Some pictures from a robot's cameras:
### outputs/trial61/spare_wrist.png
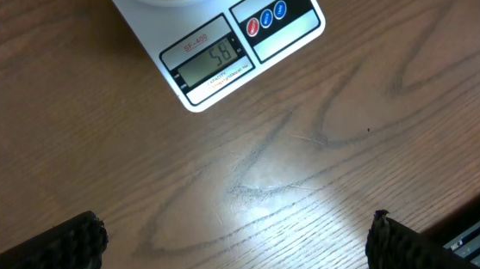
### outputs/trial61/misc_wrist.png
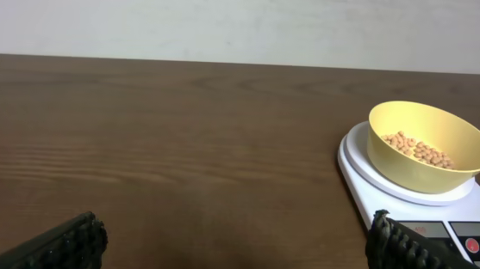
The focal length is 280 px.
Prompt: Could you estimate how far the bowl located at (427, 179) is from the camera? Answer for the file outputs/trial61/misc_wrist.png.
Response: About 261 millimetres.

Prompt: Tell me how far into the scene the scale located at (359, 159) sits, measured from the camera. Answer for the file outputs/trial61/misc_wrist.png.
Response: About 321 millimetres.

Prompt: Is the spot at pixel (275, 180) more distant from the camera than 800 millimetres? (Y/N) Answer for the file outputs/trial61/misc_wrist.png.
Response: N

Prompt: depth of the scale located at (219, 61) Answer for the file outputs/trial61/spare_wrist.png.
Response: Somewhere near 249 millimetres.

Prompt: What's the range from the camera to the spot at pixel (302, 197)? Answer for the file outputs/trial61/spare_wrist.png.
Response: Looks like 288 millimetres.

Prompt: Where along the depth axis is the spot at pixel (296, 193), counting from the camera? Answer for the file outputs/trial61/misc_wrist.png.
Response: The depth is 321 millimetres.

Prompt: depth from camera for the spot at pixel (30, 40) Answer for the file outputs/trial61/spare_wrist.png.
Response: Around 250 millimetres.

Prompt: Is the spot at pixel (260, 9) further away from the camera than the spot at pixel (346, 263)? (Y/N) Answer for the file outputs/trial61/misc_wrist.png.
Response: Y

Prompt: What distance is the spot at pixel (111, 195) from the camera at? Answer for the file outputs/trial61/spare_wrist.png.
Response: Around 272 millimetres.

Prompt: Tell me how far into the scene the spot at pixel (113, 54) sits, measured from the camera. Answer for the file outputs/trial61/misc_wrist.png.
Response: Estimated at 579 millimetres.

